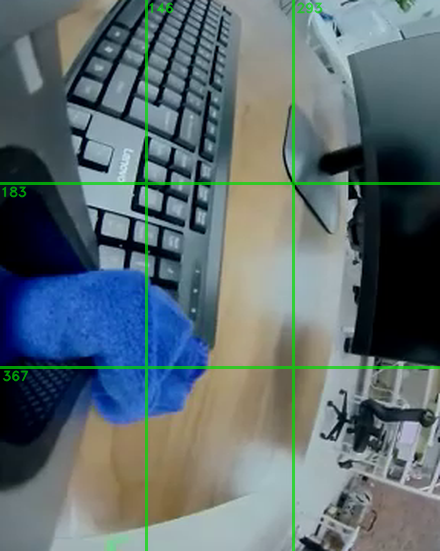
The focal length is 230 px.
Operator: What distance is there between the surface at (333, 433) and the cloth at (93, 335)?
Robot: About 3248 mm.
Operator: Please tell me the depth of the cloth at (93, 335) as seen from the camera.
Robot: About 79 mm.
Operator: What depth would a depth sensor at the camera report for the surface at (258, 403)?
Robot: About 236 mm.
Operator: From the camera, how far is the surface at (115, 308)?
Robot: About 85 mm.
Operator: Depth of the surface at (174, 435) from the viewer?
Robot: About 159 mm.
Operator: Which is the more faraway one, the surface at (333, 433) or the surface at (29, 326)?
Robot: The surface at (333, 433).
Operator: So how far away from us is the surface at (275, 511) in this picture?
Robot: About 1577 mm.
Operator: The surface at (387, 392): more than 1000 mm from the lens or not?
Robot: Yes.
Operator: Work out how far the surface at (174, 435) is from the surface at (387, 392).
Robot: About 4147 mm.
